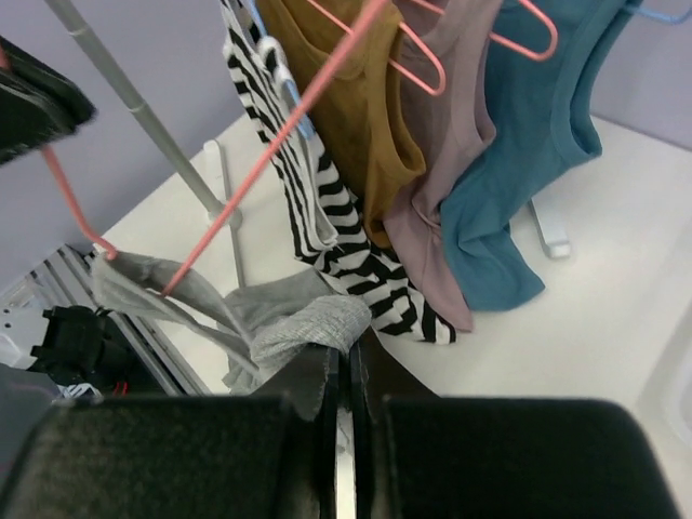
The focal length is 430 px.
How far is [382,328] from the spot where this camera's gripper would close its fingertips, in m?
0.416

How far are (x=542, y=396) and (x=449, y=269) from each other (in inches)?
7.42

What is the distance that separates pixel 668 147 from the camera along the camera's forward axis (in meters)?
0.612

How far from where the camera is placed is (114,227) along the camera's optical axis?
789 mm

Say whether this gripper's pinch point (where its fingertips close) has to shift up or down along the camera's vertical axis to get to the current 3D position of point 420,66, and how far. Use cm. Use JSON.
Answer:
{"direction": "up", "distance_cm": 19.5}

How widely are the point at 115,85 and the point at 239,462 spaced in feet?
1.842

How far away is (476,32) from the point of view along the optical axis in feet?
1.178

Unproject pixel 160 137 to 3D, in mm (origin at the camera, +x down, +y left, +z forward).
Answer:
(-165, 247, 549)

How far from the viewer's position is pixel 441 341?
1.756 feet

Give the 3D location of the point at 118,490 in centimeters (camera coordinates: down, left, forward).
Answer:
(1.6, 1.7, 3.0)

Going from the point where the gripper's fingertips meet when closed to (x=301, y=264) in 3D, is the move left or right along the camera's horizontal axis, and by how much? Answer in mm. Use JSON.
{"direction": "left", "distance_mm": 74}

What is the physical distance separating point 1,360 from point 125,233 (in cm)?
33.0

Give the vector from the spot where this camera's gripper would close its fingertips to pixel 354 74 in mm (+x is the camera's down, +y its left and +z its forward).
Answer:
(-204, -6, 260)

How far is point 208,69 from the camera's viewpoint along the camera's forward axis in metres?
0.800

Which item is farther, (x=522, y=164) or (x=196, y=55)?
(x=196, y=55)

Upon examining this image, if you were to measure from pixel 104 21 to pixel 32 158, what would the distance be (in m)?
0.245

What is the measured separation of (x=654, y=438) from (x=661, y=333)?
0.122m

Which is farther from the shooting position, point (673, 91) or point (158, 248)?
point (158, 248)

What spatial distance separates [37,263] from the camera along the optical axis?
0.781 meters

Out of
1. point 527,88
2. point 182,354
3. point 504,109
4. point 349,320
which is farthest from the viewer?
point 182,354

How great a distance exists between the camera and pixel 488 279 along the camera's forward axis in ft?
1.836

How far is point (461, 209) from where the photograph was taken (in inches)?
22.67

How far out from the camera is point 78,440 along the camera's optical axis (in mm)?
32

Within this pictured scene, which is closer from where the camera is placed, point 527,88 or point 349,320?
point 349,320

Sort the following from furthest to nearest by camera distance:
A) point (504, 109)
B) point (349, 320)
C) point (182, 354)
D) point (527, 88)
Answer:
point (182, 354) → point (504, 109) → point (527, 88) → point (349, 320)

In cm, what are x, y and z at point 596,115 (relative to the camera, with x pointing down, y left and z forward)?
(-23.8, -39.3, 66.9)

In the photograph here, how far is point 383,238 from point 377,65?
10.72 inches
